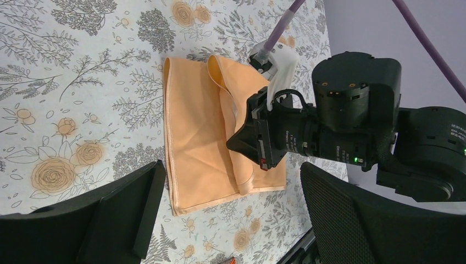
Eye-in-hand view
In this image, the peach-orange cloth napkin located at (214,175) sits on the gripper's left.
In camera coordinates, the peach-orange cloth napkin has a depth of 41 centimetres.
